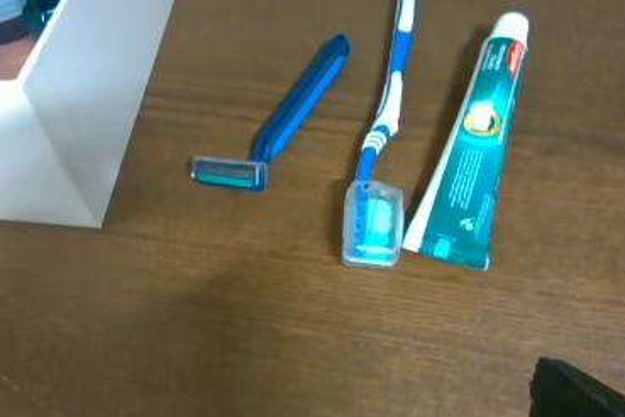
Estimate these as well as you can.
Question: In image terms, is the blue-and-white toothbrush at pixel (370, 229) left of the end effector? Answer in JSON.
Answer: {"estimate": false}

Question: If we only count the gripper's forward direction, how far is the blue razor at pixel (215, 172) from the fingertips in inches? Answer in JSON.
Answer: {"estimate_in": 6.7}

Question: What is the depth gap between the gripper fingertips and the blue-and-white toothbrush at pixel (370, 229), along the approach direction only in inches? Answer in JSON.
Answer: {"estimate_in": 5.2}

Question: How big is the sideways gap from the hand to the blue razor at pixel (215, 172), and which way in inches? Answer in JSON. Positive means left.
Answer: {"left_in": 0.5}

